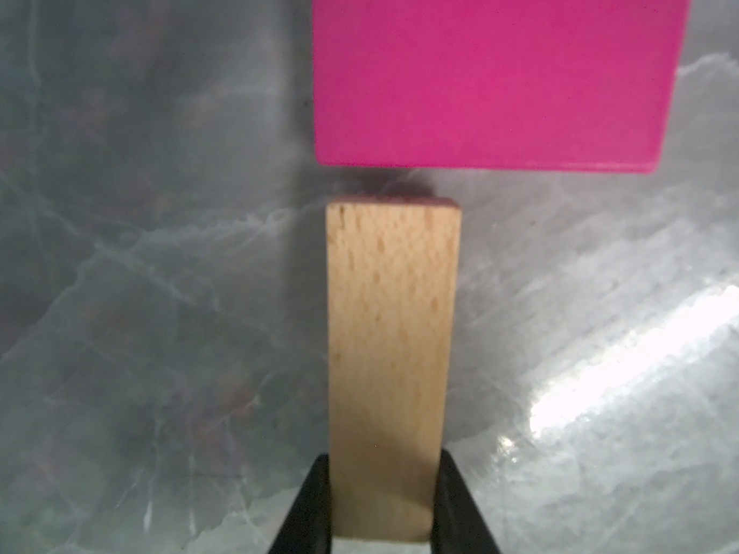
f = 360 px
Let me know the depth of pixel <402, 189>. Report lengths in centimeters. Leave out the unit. 7.9
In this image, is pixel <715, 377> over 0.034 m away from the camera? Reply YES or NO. YES
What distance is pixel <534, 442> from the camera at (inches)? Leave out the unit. 3.4
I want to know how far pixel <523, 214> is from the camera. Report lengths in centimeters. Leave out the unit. 7.5
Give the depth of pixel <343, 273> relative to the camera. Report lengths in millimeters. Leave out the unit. 71
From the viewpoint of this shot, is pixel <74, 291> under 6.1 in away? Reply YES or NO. YES
